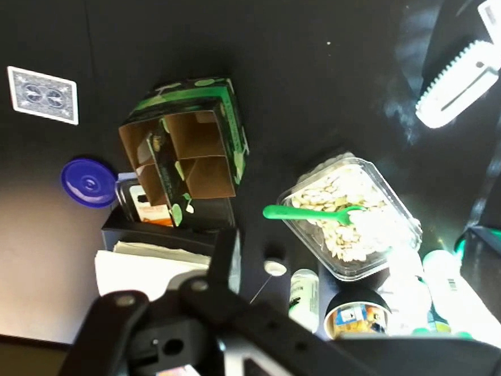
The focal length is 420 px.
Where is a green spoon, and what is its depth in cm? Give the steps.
Position in the image: (343, 215)
Endpoints: (263, 214), (350, 215)
Size in the image = sqrt((350 - 263)^2 + (215 - 214)^2) = 87 px
Actual size: about 12.4 cm
Distance from the camera = focal length * actual size / size in the image = 420 * 12.4 / 87 = 59.9 cm
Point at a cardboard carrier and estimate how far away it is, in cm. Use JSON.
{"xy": [193, 140], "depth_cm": 48.1}
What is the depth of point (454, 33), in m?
0.477
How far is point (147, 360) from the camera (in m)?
0.112
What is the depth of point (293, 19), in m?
0.484
